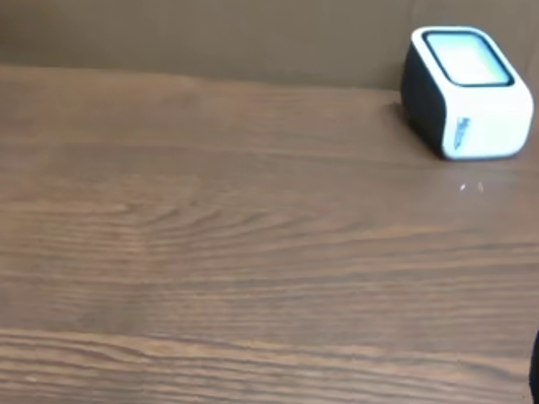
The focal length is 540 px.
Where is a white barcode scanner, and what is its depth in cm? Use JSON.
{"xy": [464, 89], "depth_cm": 47.0}
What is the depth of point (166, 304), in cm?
31.8
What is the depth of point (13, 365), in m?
0.27
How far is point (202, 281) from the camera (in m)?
0.34
